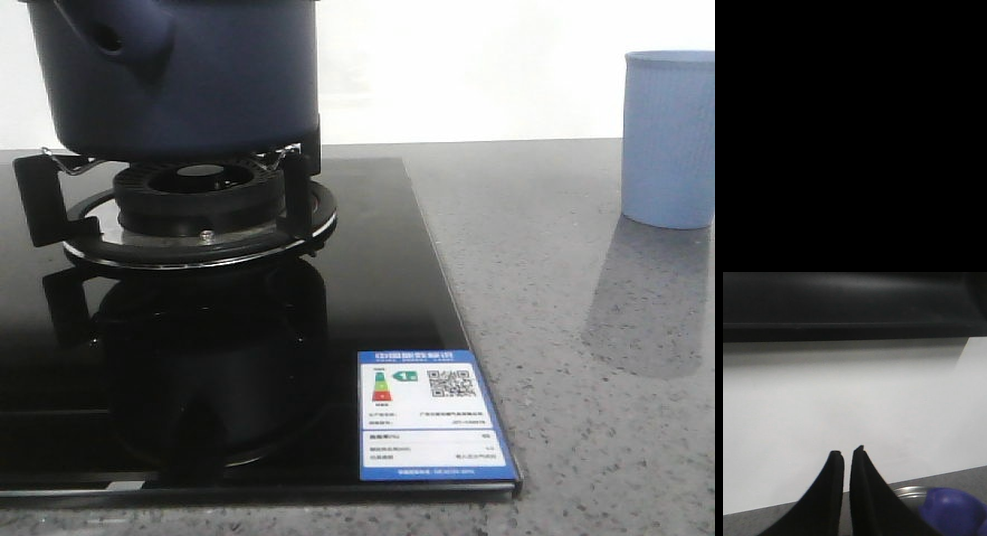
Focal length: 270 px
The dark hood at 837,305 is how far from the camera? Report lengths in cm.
34.8 cm
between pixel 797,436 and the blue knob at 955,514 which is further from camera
pixel 797,436
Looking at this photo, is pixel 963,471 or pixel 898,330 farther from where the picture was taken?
pixel 963,471
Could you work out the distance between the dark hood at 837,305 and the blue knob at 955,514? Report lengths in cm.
26.9 cm
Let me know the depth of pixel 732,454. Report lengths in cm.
42.1 cm
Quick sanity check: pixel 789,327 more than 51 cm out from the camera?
no
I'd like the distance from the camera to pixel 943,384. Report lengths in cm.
50.0 cm
